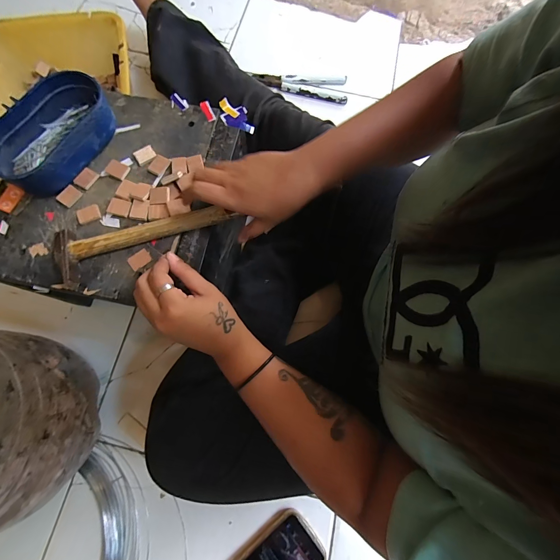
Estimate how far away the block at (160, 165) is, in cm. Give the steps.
Opposite edges: (164, 156), (153, 174)
Real span ≈ 2.7 cm
Span in pixels = √((164 − 153)² + (174 − 156)²) = 21 px
Focal length ≈ 290 px
Depth = focal length × real span / span in pixels = 290 × 2.7 / 21 = 37.3 cm
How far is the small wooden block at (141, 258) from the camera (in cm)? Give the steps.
Opposite edges: (130, 267), (149, 252)
Real span ≈ 2.9 cm
Span in pixels = √((149 − 130)² + (267 − 252)²) = 24 px
Depth = focal length × real span / span in pixels = 290 × 2.9 / 24 = 35.0 cm
